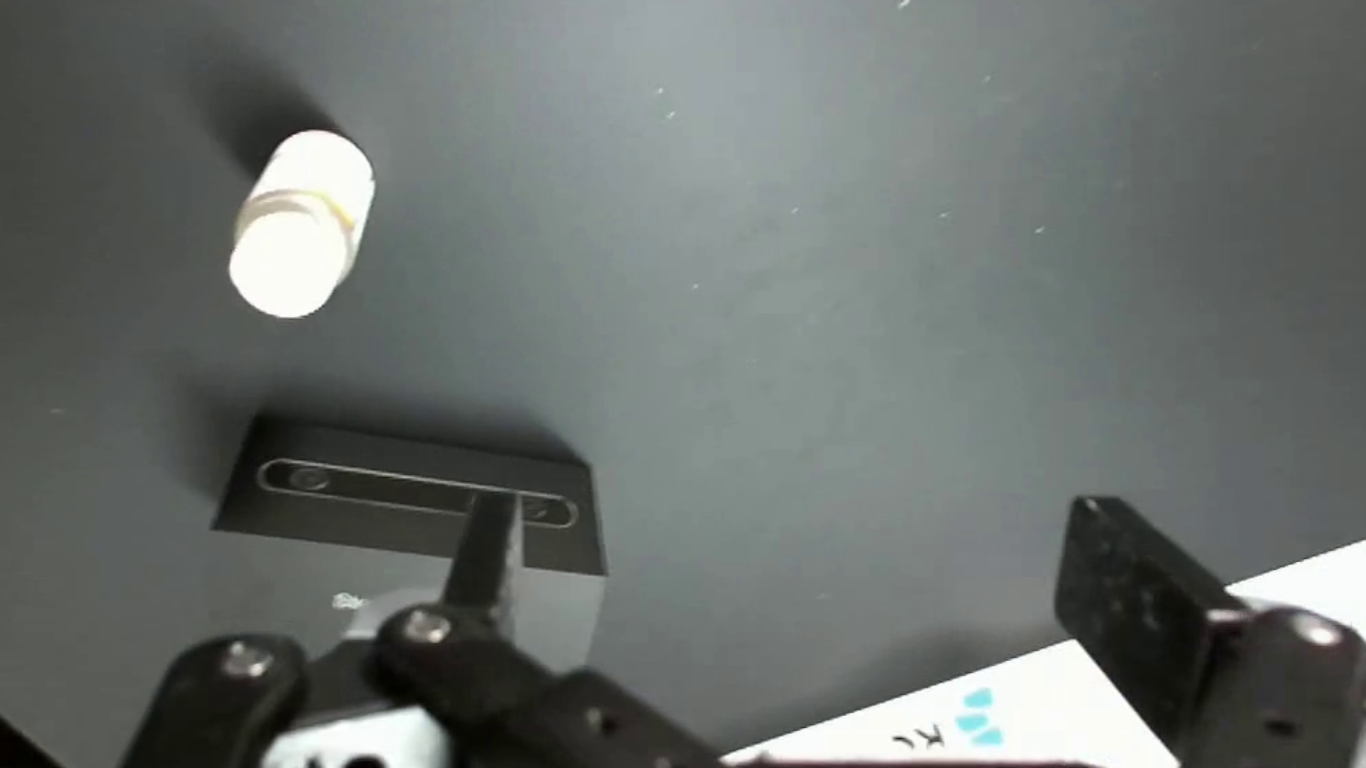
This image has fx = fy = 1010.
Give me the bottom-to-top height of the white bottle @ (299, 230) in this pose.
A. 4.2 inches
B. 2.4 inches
A
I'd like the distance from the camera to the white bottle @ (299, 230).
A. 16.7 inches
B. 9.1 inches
A
